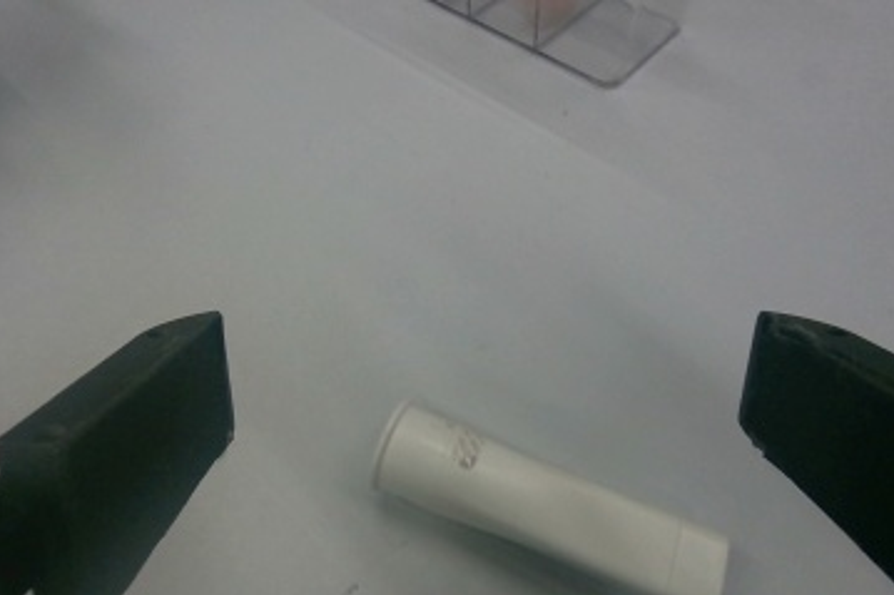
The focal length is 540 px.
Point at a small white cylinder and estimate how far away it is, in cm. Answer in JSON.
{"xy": [546, 506], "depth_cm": 13.2}
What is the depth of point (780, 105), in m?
0.222
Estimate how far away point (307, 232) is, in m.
0.211
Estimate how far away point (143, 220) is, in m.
0.221
